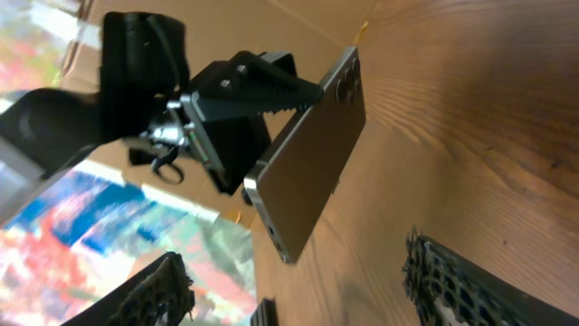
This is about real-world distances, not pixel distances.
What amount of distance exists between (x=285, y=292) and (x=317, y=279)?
10.1 centimetres

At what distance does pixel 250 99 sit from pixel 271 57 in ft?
0.364

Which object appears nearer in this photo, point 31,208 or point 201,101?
point 201,101

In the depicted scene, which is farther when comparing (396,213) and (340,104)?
(396,213)

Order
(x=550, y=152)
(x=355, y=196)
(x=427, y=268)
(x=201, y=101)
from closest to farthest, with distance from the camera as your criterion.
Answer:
(x=427, y=268)
(x=201, y=101)
(x=550, y=152)
(x=355, y=196)

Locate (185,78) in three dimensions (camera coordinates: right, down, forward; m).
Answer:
(-0.094, -0.077, 0.272)

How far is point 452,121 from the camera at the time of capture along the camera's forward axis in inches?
13.72

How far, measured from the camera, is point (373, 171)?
44.9 centimetres

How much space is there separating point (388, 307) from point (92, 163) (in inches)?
30.83

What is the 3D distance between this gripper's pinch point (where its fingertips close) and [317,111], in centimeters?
11.8

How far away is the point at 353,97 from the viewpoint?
0.766ft

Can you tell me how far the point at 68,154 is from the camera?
23.3cm

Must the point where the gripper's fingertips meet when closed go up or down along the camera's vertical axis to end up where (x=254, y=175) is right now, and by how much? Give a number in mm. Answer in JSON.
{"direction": "up", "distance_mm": 28}

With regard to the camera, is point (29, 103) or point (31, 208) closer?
point (29, 103)

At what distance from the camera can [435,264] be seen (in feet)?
0.253

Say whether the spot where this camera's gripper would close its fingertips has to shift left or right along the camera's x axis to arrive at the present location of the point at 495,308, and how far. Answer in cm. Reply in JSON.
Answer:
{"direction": "right", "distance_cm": 4.3}

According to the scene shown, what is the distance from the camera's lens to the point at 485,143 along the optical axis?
297 mm

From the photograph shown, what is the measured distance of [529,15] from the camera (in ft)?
1.037

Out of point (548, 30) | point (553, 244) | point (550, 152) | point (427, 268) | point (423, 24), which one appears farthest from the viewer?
point (423, 24)

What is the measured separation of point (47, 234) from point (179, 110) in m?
0.913

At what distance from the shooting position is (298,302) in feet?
1.563

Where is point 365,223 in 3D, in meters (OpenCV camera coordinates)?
(0.111, 0.086, 0.412)

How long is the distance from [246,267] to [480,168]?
2.700 feet

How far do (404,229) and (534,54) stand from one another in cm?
22.3

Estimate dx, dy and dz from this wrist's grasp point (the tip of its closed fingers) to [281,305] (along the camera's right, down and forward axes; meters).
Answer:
(-0.009, 0.221, 0.425)

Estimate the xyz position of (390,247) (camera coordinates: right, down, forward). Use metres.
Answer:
(0.124, 0.103, 0.351)

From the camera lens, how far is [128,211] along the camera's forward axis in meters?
0.848
